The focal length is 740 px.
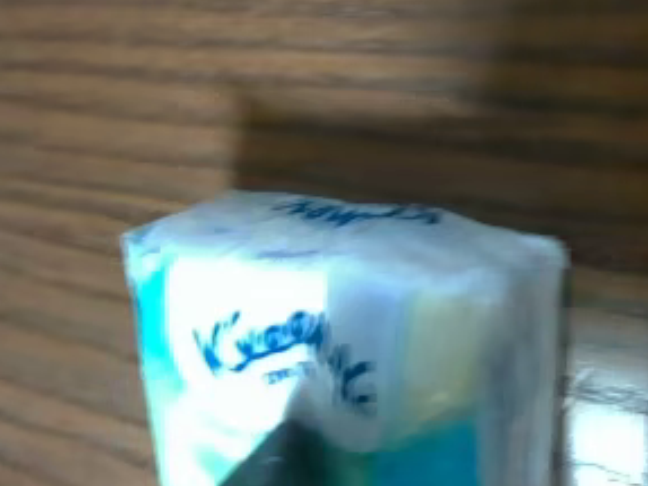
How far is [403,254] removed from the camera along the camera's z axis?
0.09 meters

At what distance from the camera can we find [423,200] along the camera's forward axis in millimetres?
103

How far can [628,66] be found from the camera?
0.274 feet

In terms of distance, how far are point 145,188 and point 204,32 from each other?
29 millimetres

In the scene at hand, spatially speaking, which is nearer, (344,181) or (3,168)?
(344,181)

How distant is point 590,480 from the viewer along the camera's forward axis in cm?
10.3

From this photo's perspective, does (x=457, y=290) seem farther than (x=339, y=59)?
No

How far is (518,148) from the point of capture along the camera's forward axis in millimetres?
94

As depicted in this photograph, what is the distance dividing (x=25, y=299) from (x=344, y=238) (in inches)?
3.15

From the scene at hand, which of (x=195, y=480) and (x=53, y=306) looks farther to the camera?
(x=53, y=306)

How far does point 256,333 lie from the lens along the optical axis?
0.09 m

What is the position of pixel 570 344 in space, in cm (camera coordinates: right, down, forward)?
(3.4, 1.4, 9.8)

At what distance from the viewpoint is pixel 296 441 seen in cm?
9.2

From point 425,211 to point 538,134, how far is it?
0.02 metres

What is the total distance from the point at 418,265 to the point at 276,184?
0.04m

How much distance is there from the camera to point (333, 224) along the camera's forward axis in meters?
0.10

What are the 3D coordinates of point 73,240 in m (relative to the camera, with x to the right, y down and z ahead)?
(-0.043, -0.001, 0.138)

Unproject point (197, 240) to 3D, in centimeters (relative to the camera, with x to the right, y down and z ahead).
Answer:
(-1.5, 0.0, 9.7)

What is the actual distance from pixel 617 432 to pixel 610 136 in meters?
0.04

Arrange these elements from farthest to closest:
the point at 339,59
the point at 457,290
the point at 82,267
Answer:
the point at 82,267 → the point at 339,59 → the point at 457,290

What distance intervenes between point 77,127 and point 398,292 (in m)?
0.07

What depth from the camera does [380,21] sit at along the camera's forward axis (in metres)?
0.10

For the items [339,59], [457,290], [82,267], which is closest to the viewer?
[457,290]
